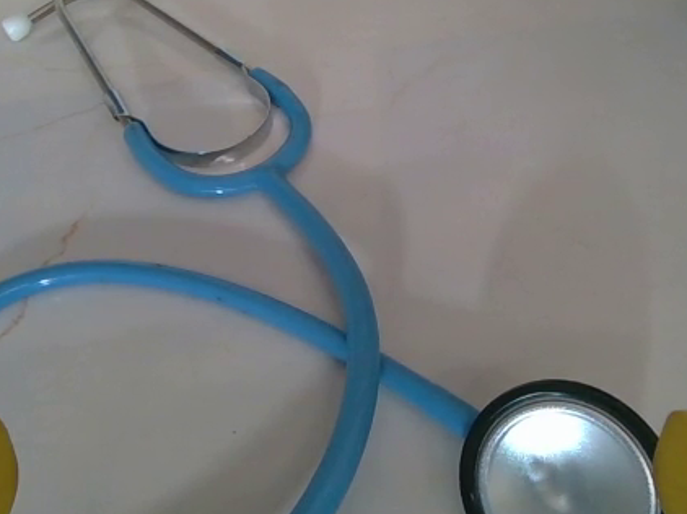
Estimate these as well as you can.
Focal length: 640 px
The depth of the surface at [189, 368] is 18.5 cm.
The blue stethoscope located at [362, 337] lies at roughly 17.4 cm from the camera.
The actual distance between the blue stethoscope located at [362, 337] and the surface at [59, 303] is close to 9.9 cm.
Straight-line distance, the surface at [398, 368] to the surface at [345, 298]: 2.4 cm.
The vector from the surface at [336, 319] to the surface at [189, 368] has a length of 4.4 cm.
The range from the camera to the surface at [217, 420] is 17.5 cm.
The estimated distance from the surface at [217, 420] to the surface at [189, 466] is 1.3 cm.
